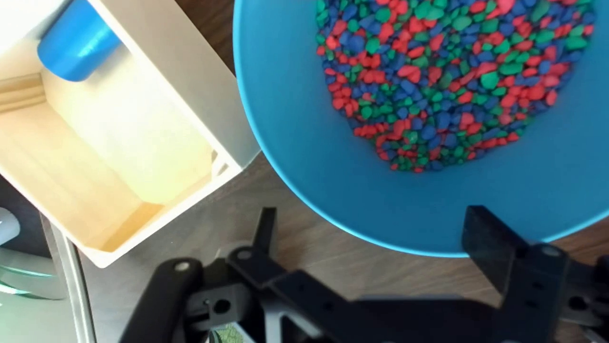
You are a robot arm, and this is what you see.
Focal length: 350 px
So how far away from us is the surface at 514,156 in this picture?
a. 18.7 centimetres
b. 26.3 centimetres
a.
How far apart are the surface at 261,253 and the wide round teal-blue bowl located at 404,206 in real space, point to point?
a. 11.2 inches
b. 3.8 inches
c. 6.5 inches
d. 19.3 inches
b.
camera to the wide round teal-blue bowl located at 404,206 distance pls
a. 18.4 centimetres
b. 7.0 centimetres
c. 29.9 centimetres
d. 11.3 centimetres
a.
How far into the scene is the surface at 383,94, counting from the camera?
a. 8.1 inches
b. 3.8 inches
a.
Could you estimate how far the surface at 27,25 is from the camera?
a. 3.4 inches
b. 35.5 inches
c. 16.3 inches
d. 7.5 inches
d.
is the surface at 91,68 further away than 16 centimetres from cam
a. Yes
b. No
a.
